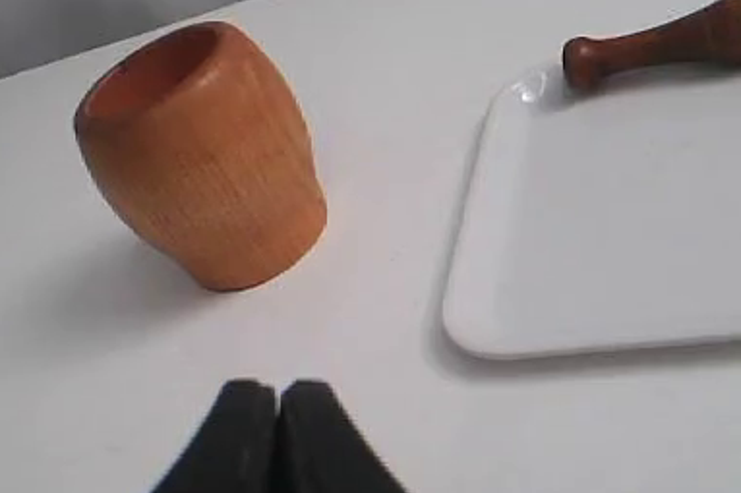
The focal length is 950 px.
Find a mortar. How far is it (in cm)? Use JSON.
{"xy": [200, 157], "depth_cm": 40.8}
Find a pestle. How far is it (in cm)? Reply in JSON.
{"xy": [730, 24], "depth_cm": 42.3}
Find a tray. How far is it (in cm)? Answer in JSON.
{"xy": [651, 223], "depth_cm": 38.1}
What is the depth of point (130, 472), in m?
0.409
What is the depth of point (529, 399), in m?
0.342
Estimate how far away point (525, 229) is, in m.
0.413
